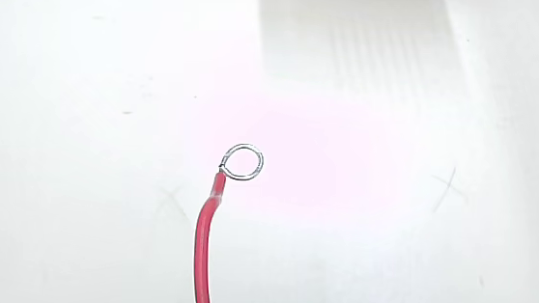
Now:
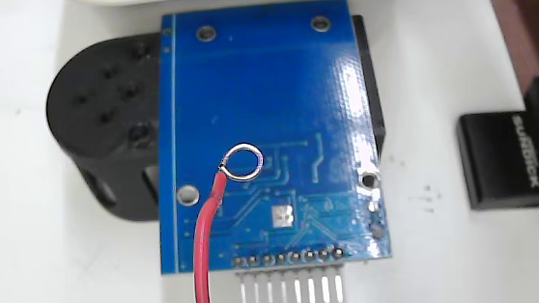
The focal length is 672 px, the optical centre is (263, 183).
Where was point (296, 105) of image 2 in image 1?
out of view
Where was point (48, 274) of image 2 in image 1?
out of view
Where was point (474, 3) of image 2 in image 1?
out of view
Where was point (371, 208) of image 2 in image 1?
out of view
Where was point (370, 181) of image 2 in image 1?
out of view
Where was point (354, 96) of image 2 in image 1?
out of view
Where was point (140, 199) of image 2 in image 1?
out of view
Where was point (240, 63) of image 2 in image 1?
out of view
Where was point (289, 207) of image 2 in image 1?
out of view
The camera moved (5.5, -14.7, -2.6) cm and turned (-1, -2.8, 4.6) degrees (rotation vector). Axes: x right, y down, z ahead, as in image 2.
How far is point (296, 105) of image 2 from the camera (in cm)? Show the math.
In image 1: out of view, so can't triangulate
Estimated depth ≈ 26.9 cm
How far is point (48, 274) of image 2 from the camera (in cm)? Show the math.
In image 1: out of view, so can't triangulate
Estimated depth ≈ 33.1 cm
